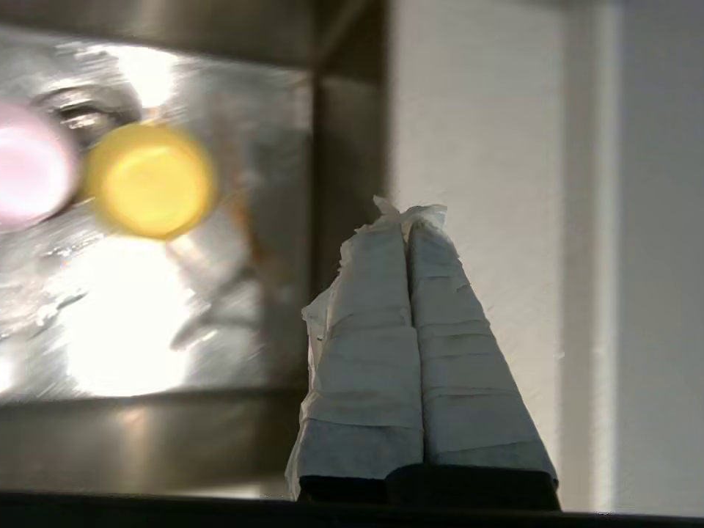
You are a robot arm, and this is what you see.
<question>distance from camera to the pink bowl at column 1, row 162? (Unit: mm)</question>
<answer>around 462mm</answer>
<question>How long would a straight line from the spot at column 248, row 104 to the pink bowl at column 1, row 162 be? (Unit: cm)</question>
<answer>around 25.4cm</answer>
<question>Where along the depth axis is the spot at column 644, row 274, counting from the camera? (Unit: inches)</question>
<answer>around 14.8in</answer>
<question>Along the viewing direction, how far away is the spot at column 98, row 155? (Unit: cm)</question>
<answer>around 46.5cm</answer>
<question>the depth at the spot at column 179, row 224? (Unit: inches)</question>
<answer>around 19.6in</answer>
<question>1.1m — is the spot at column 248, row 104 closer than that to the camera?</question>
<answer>yes</answer>
